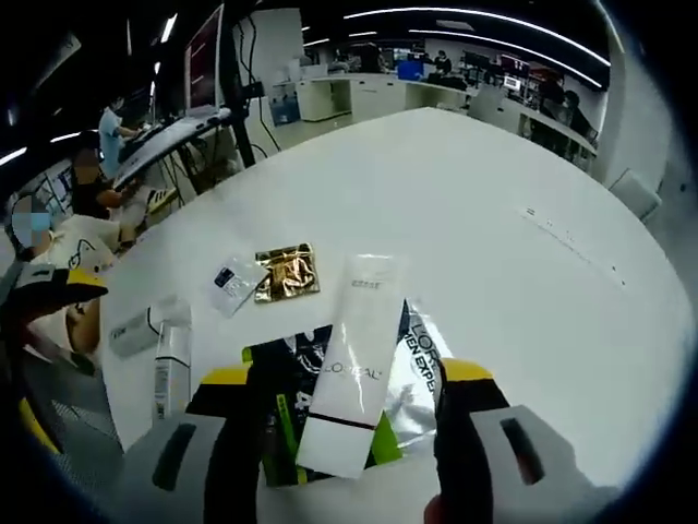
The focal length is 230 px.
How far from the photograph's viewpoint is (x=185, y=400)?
133 millimetres

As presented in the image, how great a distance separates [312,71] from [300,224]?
3650mm

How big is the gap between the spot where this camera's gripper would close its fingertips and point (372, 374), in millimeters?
14

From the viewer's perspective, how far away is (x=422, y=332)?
173mm

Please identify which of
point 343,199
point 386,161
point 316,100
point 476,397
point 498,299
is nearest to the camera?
point 476,397

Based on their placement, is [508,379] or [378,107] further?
[378,107]

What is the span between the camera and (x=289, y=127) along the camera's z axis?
121.51 inches

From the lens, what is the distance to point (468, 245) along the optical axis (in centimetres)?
23.5

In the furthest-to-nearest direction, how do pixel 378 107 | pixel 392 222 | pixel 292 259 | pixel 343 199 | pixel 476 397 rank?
1. pixel 378 107
2. pixel 343 199
3. pixel 392 222
4. pixel 292 259
5. pixel 476 397

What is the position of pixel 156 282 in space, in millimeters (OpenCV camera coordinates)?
(-258, 26, 236)

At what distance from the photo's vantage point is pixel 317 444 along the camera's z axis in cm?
9.8

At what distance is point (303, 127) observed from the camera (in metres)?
2.977

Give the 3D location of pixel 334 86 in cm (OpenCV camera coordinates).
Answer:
(-17.8, -271.5, 279.7)

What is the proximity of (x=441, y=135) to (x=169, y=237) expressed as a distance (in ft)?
2.069

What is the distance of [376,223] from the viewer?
270 mm

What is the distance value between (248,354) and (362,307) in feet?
0.341

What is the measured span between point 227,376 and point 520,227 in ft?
1.152

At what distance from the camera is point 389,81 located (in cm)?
188.6

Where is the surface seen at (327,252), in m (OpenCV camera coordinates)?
(-0.019, -0.011, 0.243)

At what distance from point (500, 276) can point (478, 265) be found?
1.09 inches

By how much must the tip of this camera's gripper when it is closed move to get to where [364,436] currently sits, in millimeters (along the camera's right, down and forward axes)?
(-1, 40, -27)

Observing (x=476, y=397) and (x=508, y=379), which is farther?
(x=508, y=379)

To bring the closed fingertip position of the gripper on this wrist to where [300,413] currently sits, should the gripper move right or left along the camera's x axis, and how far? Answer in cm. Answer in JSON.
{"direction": "left", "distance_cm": 4.3}

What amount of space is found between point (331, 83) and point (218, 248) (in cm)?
366.3

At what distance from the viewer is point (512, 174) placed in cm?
35.1

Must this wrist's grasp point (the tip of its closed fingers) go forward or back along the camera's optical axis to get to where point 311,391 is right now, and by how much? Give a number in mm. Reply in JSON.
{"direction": "forward", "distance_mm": 20}

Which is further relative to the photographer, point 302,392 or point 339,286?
point 339,286
